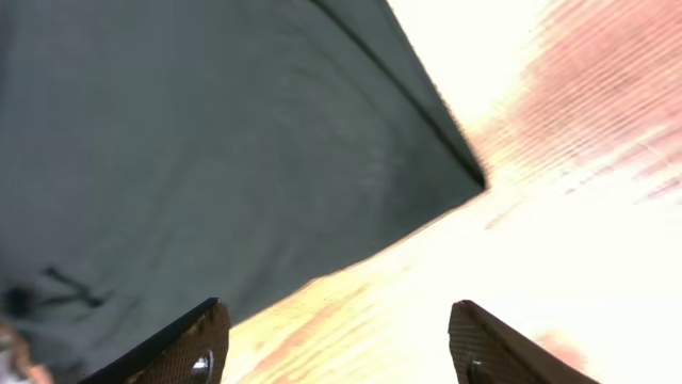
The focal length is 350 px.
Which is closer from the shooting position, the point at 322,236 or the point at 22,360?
the point at 322,236

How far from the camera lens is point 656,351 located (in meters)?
0.20

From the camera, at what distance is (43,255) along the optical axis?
0.39 meters

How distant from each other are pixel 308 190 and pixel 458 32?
0.423 ft

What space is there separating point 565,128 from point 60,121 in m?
0.38

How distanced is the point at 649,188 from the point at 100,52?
354mm

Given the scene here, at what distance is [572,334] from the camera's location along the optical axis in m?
0.21

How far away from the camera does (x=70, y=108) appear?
0.939 ft

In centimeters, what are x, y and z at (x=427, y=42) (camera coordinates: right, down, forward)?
(4.6, -7.6, 17.7)

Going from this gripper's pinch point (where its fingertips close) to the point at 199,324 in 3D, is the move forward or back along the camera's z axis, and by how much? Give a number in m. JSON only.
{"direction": "back", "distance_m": 0.018}

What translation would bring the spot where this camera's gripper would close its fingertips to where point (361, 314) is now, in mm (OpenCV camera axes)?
(18, 58, 164)

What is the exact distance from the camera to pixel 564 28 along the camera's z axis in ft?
0.51

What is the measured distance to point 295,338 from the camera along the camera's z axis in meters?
0.29

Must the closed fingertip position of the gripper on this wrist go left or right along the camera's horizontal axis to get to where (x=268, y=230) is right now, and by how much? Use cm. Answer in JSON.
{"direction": "left", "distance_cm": 5.2}

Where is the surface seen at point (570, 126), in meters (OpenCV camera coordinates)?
(0.115, -0.032, 0.169)

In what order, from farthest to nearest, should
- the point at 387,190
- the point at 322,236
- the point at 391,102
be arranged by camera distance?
1. the point at 322,236
2. the point at 387,190
3. the point at 391,102

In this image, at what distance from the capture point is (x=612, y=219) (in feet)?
0.58

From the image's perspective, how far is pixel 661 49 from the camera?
14.7 cm

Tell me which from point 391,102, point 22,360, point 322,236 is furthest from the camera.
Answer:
point 22,360

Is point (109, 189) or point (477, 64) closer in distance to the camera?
point (477, 64)

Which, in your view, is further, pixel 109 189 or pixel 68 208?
pixel 68 208

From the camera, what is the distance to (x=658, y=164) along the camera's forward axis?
163 millimetres

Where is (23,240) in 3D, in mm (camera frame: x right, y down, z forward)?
(-360, 57, 392)

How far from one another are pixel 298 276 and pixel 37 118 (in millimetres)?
274

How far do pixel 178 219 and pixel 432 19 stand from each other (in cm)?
24.3

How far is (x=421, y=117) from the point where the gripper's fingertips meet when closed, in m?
0.13

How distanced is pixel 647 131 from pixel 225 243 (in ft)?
0.90
